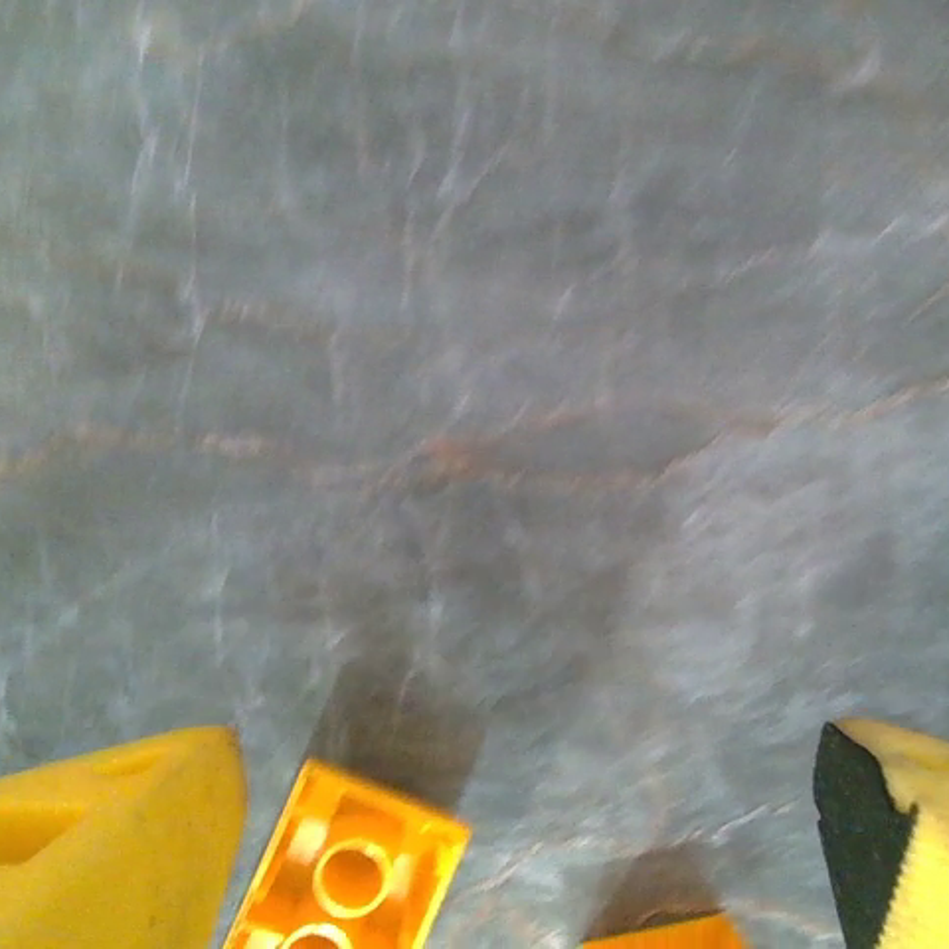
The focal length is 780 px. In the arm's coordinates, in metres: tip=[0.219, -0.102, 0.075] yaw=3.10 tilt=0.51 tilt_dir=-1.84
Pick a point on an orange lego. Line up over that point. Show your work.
Orange lego: pixel (345, 868)
Going straight down, the gripper lands at: (485, 660)
Gap right in the image ≈ -0.027 m
Gap up in the image ≈ -0.033 m
Image right, in the arm's axes = (cos(yaw), sin(yaw)) = (cos(3.10), sin(3.10)) = (-0.999, 0.042)
Image up, in the arm's axes = (-sin(yaw), cos(yaw)) = (-0.042, -0.999)
Move = gap right × image right + gap up × image up = -0.027 × (-0.999, 0.042) + (-0.033) × (-0.042, -0.999) = (0.028, 0.032) m
Goal = tip + move = (0.219, -0.102) + (0.028, 0.032) = (0.247, -0.070) m
Length of the move = √(0.028² + 0.032²) = 0.043 m
Lined up already (within 0.02 m)? 0.043 ≥ 0.02, so no
